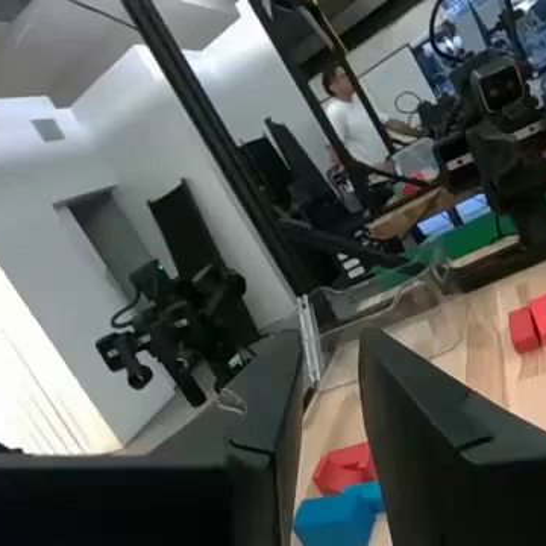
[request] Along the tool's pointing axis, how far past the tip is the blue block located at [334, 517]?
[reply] 201 millimeters.
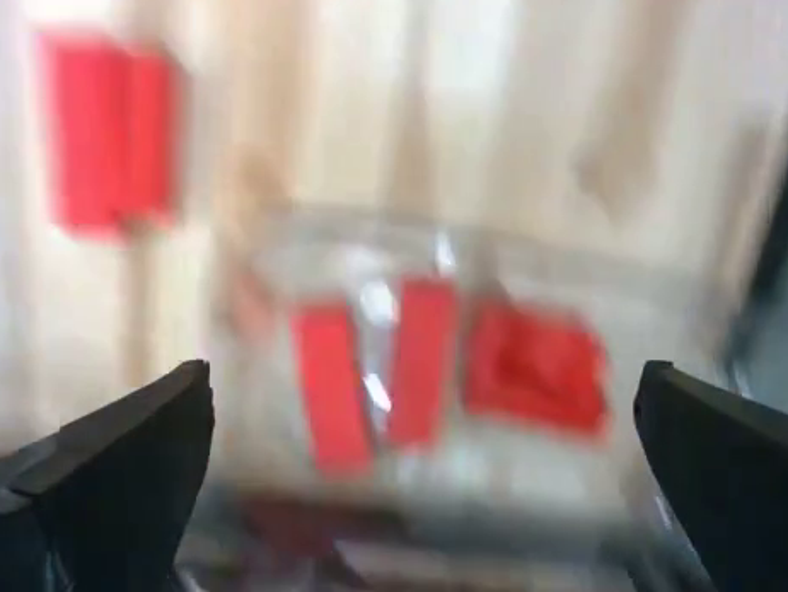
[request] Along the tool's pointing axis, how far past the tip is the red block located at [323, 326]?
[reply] 159 millimeters.
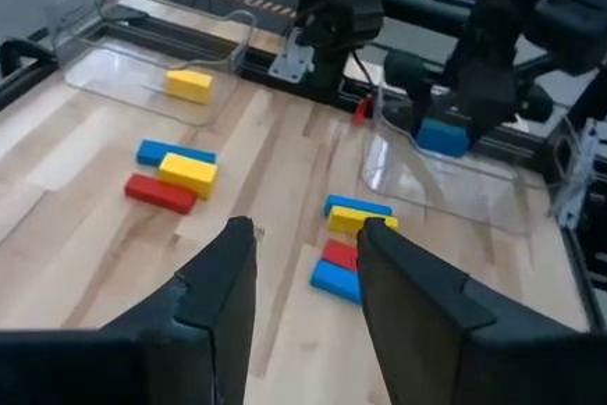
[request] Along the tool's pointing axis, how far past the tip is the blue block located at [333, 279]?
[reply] 284 millimeters.
